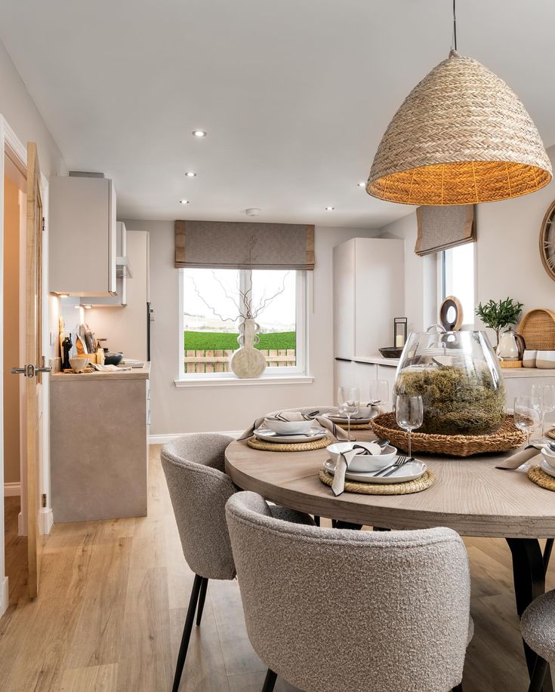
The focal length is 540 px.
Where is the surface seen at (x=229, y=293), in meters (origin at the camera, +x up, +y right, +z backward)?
(0.58, -0.53, -6.01)

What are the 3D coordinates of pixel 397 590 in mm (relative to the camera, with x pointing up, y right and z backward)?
(-438, 215, -962)

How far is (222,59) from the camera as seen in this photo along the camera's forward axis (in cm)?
245

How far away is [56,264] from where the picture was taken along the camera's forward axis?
3473 millimetres

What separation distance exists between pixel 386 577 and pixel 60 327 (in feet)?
10.9

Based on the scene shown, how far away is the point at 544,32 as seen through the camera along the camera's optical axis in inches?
88.0

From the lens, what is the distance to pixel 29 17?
2123mm

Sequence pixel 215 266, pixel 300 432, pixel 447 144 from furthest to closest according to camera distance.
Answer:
pixel 215 266
pixel 300 432
pixel 447 144

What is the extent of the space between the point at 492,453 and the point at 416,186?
3.27ft

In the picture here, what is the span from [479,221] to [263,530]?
12.6ft

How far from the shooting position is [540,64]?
2.52 metres

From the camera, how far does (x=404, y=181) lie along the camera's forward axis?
197 cm

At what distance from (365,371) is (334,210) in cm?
161

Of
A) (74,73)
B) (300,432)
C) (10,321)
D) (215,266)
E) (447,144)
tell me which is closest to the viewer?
(447,144)

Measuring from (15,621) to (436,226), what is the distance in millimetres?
4236

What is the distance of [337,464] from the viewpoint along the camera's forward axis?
4.42 feet

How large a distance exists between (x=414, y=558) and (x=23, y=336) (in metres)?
2.82

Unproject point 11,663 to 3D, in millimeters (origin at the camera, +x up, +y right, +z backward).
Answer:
(-1095, -915, -1853)

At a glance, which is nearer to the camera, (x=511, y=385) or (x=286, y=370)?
(x=511, y=385)

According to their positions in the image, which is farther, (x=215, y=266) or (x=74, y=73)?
(x=215, y=266)

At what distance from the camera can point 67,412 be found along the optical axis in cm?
333

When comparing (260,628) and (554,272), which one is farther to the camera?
(554,272)

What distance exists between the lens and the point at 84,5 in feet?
6.68
